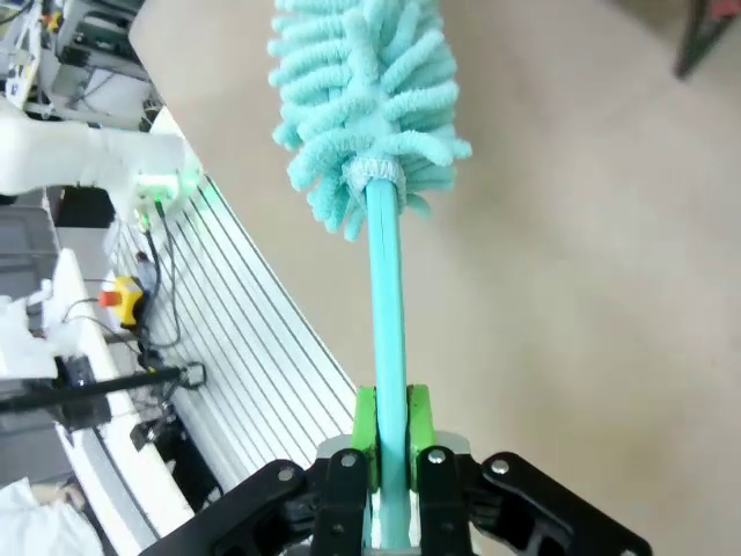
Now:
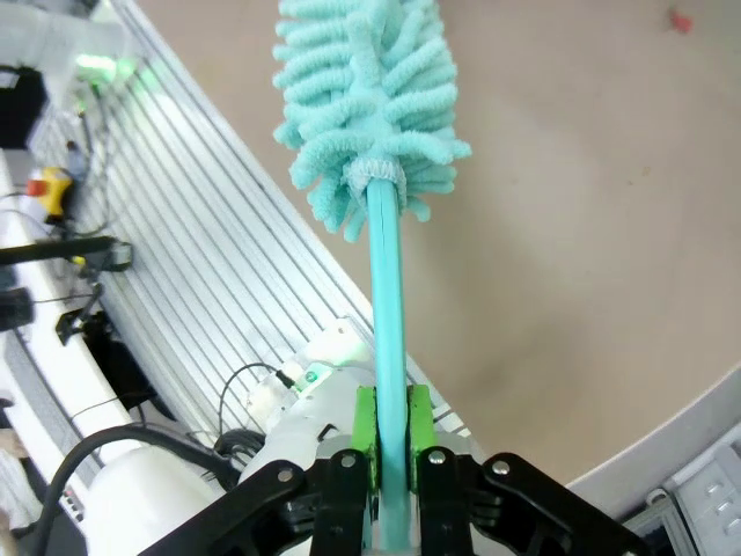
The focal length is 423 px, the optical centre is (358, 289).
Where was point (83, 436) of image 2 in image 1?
[157, 532]
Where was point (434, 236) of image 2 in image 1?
[494, 424]
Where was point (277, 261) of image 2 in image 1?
[345, 398]
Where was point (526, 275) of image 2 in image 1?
[589, 468]
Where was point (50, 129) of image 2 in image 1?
[121, 235]
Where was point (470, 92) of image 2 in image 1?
[536, 262]
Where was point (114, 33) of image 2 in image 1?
[174, 146]
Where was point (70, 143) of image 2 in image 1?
[140, 253]
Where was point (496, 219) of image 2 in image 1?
[561, 410]
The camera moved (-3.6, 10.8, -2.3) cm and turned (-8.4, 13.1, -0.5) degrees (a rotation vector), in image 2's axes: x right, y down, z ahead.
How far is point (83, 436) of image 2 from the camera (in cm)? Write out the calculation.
Match in image 1: (157, 532)
Lens distortion: too large to triangulate
Estimated depth ~ 67.7 cm
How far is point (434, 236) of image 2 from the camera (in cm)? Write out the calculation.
Match in image 1: (494, 424)
Lens distortion: too large to triangulate
Estimated depth ~ 37.2 cm
